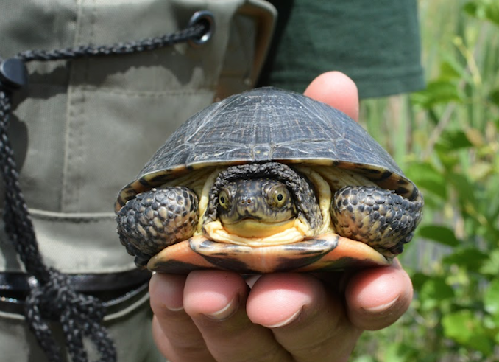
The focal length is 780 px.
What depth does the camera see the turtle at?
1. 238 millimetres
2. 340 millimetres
1. 238 millimetres
